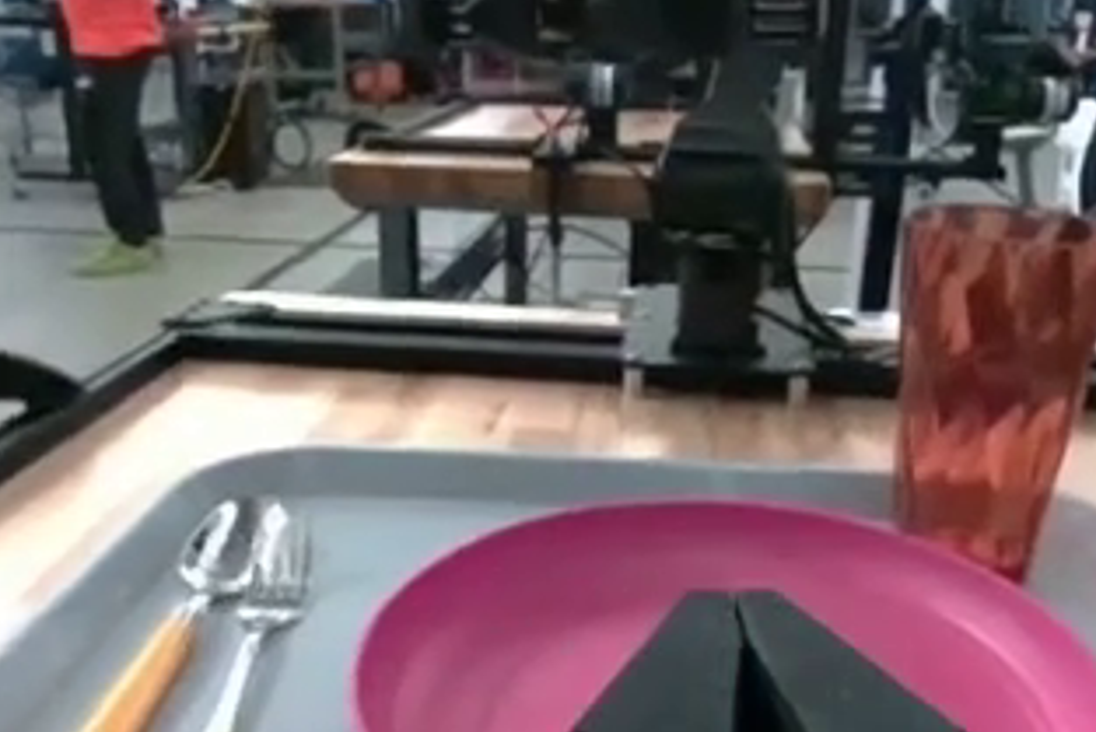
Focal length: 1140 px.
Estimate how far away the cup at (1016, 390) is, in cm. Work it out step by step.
Physical span ≈ 7.6 cm
Edge pixels: (901, 362), (1081, 407)
Span in pixels = √((1081 − 901)² + (407 − 362)²) = 186 px
Distance = focal length × physical span / span in pixels = 1140 × 7.6 / 186 = 46.6 cm
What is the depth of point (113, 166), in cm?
418.9
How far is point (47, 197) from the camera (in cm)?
514.5
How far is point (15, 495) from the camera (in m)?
0.567
